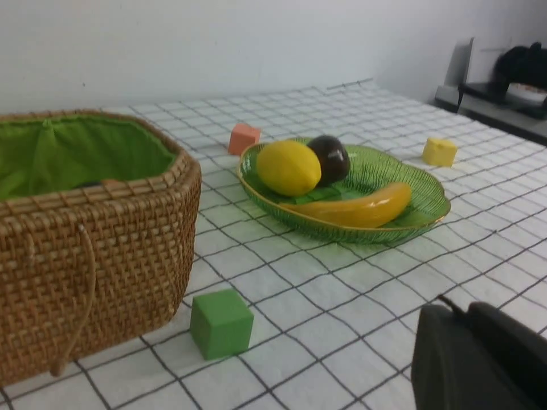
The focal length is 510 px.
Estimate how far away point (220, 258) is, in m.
0.512
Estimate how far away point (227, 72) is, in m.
0.984
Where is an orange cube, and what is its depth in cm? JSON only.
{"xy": [245, 134], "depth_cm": 73.6}
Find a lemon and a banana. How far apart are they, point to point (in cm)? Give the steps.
Lemon: at (289, 165), depth: about 60.1 cm
Banana: at (370, 211), depth: about 56.7 cm
Difference across the image: about 10.2 cm
Depth difference = 60.1 - 56.7 = 3.4 cm
Straight-line distance = sqrt(difference across the image^2 + depth difference^2) = sqrt(10.2^2 + 3.4^2) = 10.8 cm
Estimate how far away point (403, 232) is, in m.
0.546
